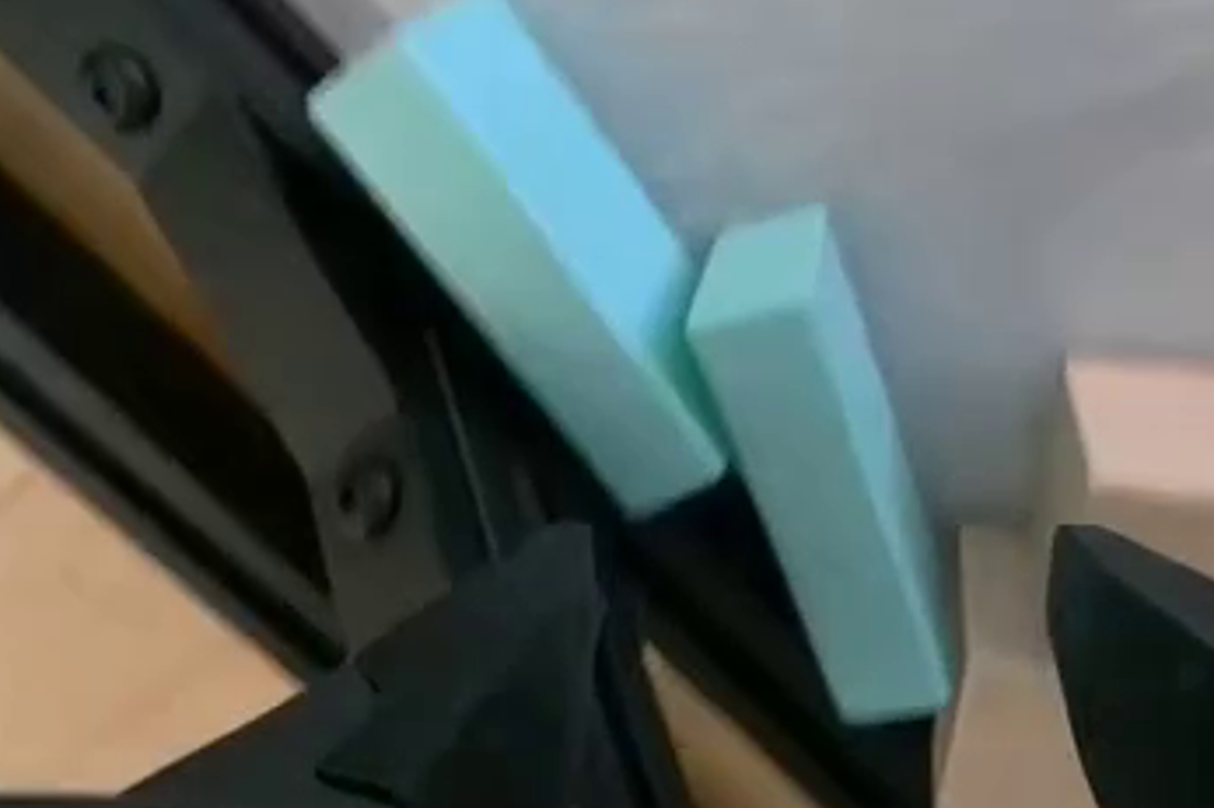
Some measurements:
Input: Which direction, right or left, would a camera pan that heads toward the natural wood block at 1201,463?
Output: Right.
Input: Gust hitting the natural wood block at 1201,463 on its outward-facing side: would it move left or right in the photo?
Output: Left.
